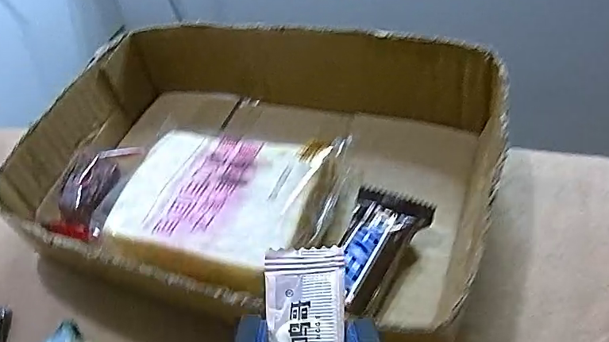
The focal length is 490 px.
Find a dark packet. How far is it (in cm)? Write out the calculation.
Location: (383, 220)
Endpoints: (341, 241), (402, 263)
Span in the image = √((402 − 341)² + (263 − 241)²) = 65 px
Physical span ≈ 3.1 cm
Distance from the camera = focal length × physical span / span in the image = 490 × 3.1 / 65 = 23.4 cm
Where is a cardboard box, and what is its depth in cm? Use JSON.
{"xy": [418, 106], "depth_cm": 28.9}
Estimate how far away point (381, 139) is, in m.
0.29
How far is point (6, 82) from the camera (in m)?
0.56
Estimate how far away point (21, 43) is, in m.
0.57
